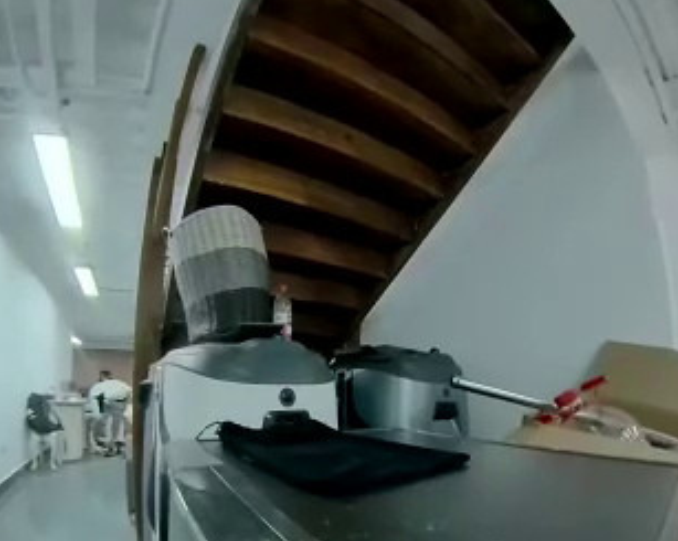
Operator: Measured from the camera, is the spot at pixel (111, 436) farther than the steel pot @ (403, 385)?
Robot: Yes
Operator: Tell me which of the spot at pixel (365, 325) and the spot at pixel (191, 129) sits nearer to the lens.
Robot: The spot at pixel (191, 129)
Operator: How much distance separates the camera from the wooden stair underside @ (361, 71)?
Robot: 1.36 m
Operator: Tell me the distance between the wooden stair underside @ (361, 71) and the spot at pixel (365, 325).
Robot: 1.46 m
